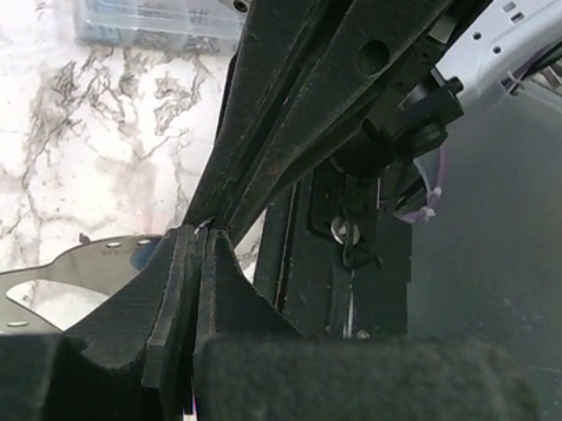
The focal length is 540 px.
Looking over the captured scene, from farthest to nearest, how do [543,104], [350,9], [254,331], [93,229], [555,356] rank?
[543,104], [555,356], [93,229], [350,9], [254,331]

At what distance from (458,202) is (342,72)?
51.2 cm

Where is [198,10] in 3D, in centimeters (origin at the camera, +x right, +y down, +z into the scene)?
(-8.1, -19.7, 51.7)

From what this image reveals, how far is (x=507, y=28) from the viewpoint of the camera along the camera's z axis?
0.42m

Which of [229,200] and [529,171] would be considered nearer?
[229,200]

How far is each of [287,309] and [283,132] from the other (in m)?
0.33

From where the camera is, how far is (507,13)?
0.42m

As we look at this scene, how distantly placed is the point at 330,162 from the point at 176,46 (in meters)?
0.19

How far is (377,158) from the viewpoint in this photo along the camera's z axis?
0.51 m

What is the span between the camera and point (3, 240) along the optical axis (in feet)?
1.20

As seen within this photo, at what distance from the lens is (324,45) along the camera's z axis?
144mm

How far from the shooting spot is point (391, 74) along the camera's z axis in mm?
174

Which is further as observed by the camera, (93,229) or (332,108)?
(93,229)

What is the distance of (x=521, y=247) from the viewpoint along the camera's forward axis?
2.085 ft

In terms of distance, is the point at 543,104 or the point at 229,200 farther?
the point at 543,104

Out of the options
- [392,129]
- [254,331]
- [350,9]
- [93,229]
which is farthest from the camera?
[392,129]

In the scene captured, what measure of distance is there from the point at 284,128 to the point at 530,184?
24.84 inches

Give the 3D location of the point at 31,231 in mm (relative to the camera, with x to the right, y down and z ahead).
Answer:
(-181, 16, 378)

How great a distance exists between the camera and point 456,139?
67.2cm

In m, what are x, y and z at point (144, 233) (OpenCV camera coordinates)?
(-0.108, 0.018, 0.423)

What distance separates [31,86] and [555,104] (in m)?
0.73

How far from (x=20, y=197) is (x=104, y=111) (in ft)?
0.36

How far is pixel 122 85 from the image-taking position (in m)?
0.47
